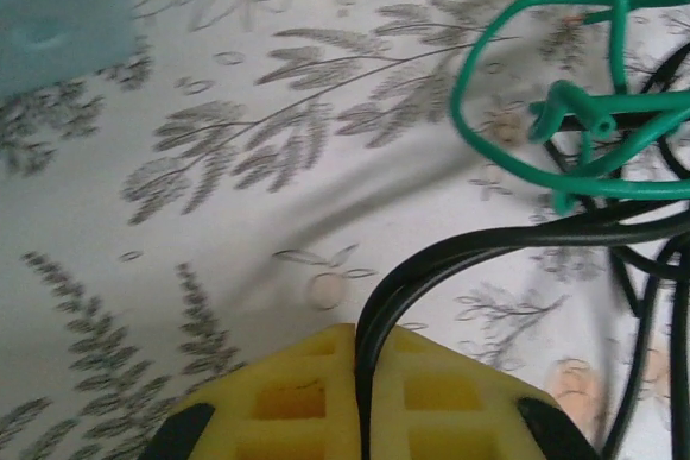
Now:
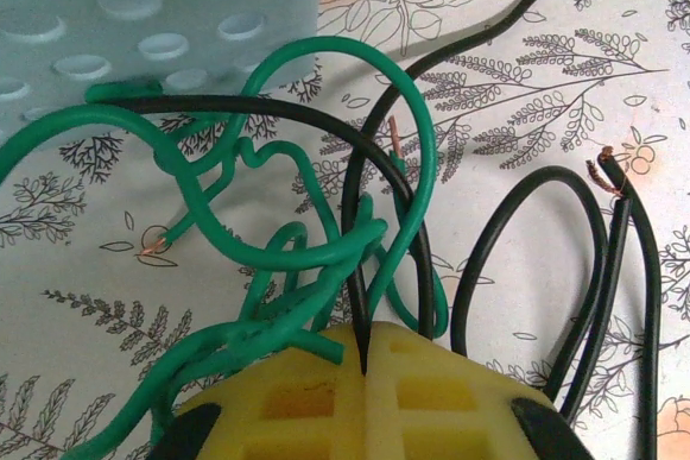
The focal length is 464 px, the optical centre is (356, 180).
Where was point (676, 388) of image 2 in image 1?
[561, 350]
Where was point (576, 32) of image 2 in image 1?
[430, 1]
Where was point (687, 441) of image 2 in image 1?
[578, 399]
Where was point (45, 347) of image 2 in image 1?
out of view
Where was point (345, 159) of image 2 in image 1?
[184, 155]
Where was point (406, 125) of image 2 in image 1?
[259, 108]
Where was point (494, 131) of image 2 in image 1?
[357, 108]
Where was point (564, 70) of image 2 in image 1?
[423, 40]
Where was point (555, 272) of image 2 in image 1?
hidden
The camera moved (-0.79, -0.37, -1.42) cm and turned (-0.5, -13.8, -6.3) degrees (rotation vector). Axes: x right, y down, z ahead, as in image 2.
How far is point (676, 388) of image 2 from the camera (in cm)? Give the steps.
Match in image 1: (561, 350)
Lens distortion: small
Corrected for the turn = (561, 350) rotated by (0.5, 13.8, 6.3) degrees = (688, 401)
Shift in y = 401 - 388 = 13 px
Pixels from centre = 401 - 180 = 221 px
Depth = (focal length · move down - pixels from centre · move ahead) / shift = (464 · (-0.37) - 221 · (-1.42)) / 13 = (-171.68 - (-313.82)) / 13 = 142.14 / 13 = 10.9 cm
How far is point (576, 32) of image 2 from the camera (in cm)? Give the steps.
Match in image 1: (430, 1)
Lens distortion: small
Corrected for the turn = (430, 1) rotated by (0.5, 13.8, 6.3) degrees = (574, -1)
Shift in y = -1 - 32 = -33 px
Pixels from centre = -1 - 180 = -181 px
Depth = (focal length · move down - pixels from centre · move ahead) / shift = (464 · (-0.37) - (-181) · (-1.42)) / (-33) = (-171.68 - 257.02) / (-33) = -428.7 / (-33) = 13.0 cm
